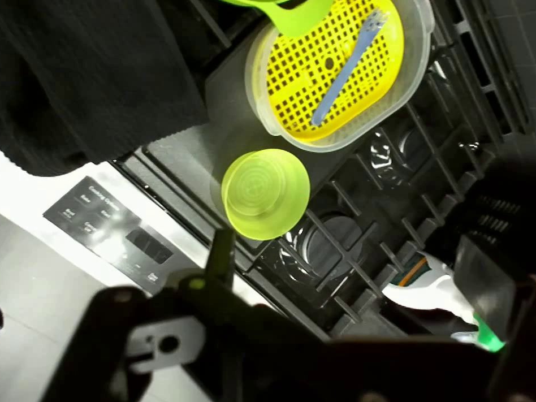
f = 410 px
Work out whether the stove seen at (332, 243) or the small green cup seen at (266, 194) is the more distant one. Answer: The more distant is the stove.
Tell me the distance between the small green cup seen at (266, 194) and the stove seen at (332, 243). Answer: Close to 183 millimeters.
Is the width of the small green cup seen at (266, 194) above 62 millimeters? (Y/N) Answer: Y
